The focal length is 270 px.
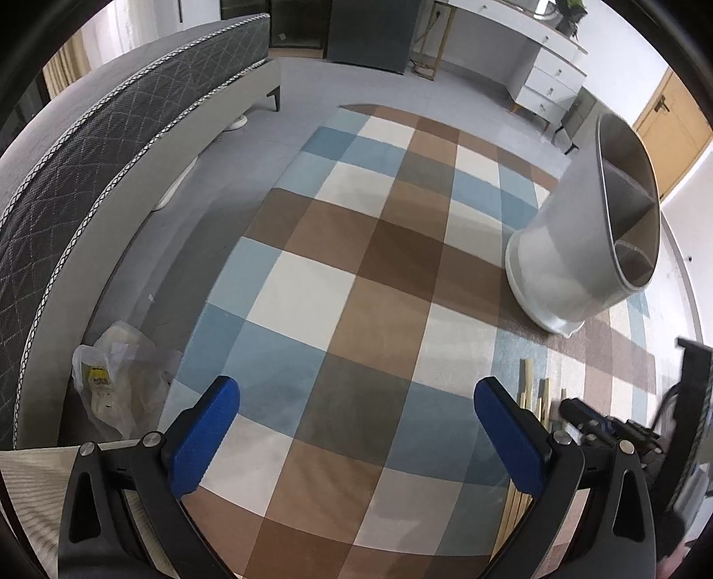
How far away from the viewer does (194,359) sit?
17.1 cm

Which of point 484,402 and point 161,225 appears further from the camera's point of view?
point 161,225

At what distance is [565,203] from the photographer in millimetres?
142

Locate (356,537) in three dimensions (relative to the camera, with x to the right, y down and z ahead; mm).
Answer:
(0, 158, 136)

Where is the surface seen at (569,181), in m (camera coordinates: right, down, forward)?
(0.150, -0.086, 0.135)

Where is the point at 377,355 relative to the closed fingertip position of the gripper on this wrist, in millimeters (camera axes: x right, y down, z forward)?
(15, 1, 59)

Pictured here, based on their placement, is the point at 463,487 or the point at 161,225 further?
the point at 161,225

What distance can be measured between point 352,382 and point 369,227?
0.131 metres

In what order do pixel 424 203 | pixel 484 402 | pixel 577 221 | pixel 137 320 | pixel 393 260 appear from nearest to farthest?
1. pixel 484 402
2. pixel 577 221
3. pixel 393 260
4. pixel 424 203
5. pixel 137 320

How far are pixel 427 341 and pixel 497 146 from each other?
34.7 cm

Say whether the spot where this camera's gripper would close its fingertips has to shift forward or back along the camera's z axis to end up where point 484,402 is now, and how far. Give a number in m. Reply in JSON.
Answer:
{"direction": "back", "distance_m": 0.032}

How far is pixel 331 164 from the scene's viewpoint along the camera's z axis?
0.860 feet

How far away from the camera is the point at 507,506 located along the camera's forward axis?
0.149m

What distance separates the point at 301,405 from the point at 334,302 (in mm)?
77

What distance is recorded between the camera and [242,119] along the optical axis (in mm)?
789

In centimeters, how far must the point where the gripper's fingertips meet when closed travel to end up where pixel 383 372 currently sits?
6.0

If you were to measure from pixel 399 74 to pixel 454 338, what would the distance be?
172.0 centimetres

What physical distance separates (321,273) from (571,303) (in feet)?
0.659

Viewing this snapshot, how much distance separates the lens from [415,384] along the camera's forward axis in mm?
184

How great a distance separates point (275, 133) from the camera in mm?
803

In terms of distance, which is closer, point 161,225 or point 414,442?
point 414,442

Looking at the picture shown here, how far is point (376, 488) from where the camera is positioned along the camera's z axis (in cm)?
15.3

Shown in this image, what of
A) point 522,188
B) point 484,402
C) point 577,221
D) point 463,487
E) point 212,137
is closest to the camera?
point 484,402

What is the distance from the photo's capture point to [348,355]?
7.38 inches

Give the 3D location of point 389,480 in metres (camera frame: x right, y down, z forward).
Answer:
(0.022, 0.118, 0.156)

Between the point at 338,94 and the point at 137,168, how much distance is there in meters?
0.964

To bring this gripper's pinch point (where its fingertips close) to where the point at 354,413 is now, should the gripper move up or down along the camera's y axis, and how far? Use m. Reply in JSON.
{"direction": "down", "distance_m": 0.037}
